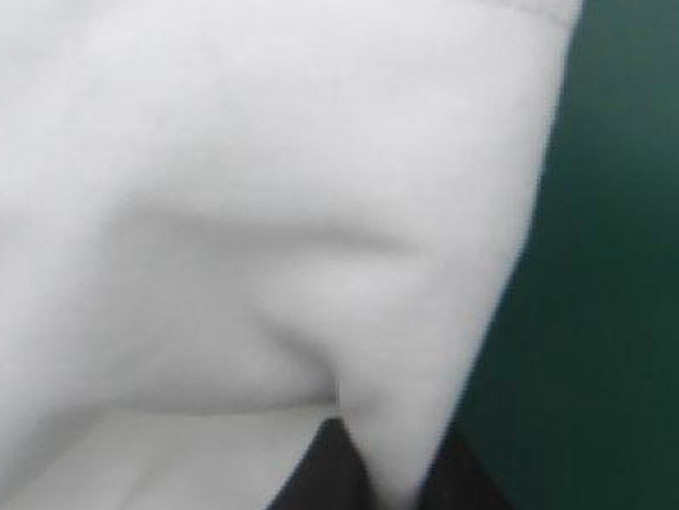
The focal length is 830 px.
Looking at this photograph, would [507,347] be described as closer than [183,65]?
No

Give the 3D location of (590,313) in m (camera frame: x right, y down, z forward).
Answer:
(0.046, 0.011, 0.150)

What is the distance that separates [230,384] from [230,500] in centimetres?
2.2

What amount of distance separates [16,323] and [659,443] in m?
0.115

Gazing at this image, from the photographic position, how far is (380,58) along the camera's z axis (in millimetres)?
101

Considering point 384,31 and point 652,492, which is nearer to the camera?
point 384,31

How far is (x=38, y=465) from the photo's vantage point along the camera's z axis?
13.7 centimetres

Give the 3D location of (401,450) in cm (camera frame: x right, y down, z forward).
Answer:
(0.8, 2.5, 10.5)

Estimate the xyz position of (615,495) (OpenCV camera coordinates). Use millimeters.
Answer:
(54, 47, 162)

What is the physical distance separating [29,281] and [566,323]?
0.300ft

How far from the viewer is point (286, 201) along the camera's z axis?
10.7 cm

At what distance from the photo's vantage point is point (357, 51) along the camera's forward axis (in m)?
0.102

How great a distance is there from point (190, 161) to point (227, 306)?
21 millimetres

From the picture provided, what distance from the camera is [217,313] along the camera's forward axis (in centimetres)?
11.8

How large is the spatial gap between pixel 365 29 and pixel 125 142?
36 mm

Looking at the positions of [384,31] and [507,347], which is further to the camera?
[507,347]

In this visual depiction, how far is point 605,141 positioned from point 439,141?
52 mm

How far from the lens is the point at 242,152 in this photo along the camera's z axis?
0.107 meters

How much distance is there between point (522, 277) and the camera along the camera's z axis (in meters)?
0.151

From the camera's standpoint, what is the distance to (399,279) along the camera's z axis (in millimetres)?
104

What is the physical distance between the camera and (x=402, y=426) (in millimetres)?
104
